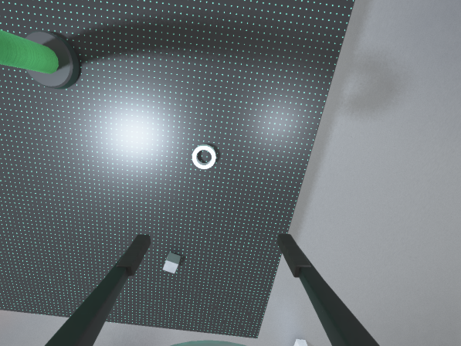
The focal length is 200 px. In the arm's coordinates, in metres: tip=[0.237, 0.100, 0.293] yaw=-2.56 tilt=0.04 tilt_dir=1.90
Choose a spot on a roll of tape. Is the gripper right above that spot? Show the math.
Roll of tape: pixel (200, 163)
Spot straight below the gripper: (216, 153)
Error right in the image ≈ -0.034 m
Error up in the image ≈ -0.019 m
Image right, in the arm's axes = (cos(yaw), sin(yaw)) = (cos(-2.56), sin(-2.56)) = (-0.836, -0.549)
Image up, in the arm's axes = (-sin(yaw), cos(yaw)) = (0.549, -0.836)
Move = error right × image right + error up × image up = -0.034 × (-0.836, -0.549) + (-0.019) × (0.549, -0.836) = (0.018, 0.035) m
Goal = tip + move = (0.237, 0.100) + (0.018, 0.035) = (0.255, 0.135) m
Distance to move = √(0.018² + 0.035²) = 0.039 m
Lined up (within 0.02 m)? 0.039 ≥ 0.02, so no
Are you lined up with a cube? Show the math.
Cube: pixel (171, 262)
Spot straight below the gripper: (216, 153)
Error right in the image ≈ -0.106 m
Error up in the image ≈ -0.256 m
Image right, in the arm's axes = (cos(yaw), sin(yaw)) = (cos(-2.56), sin(-2.56)) = (-0.836, -0.549)
Image up, in the arm's axes = (-sin(yaw), cos(yaw)) = (0.549, -0.836)
Move = error right × image right + error up × image up = -0.106 × (-0.836, -0.549) + (-0.256) × (0.549, -0.836) = (-0.052, 0.272) m
Goal = tip + move = (0.237, 0.100) + (-0.052, 0.272) = (0.185, 0.372) m
Distance to move = √((-0.052)² + 0.272²) = 0.277 m
Lined up (within 0.02 m)? 0.277 ≥ 0.02, so no
